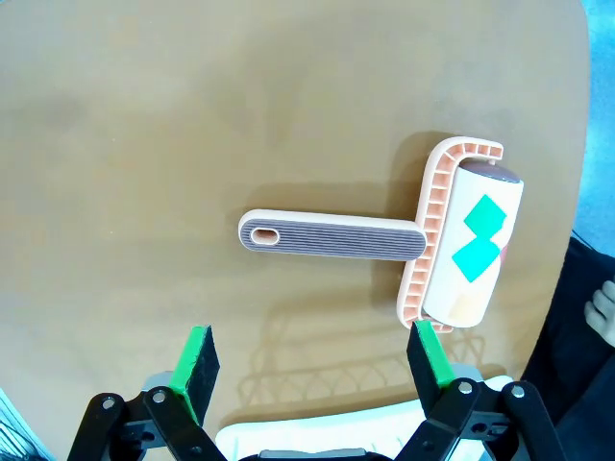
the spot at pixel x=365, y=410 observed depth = 0.300 m.
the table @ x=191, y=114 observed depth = 0.186 m.
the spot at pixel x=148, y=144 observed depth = 0.189 m.
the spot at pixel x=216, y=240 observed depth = 0.218 m.
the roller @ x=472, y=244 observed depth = 0.204 m.
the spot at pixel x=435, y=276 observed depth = 0.225 m.
